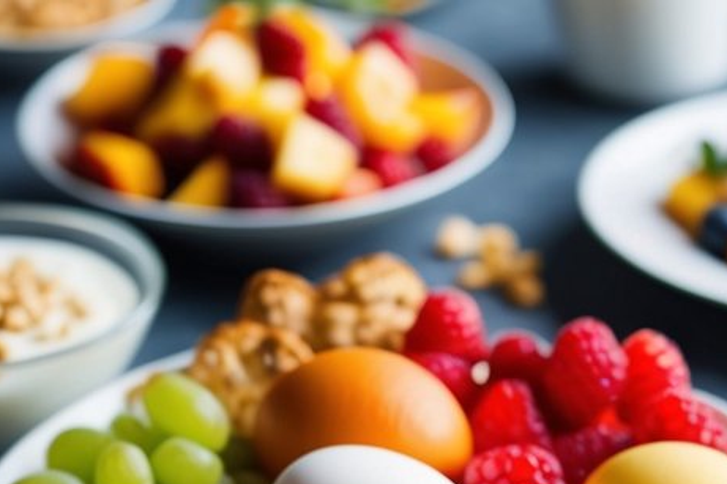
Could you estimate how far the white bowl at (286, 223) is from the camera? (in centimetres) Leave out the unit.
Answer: 104.3
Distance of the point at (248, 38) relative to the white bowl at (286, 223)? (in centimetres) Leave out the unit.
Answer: 14.0
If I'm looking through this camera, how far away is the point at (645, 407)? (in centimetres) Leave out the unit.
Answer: 88.2
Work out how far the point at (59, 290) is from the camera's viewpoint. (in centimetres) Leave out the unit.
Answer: 99.8
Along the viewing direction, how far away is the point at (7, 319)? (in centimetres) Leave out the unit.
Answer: 97.3
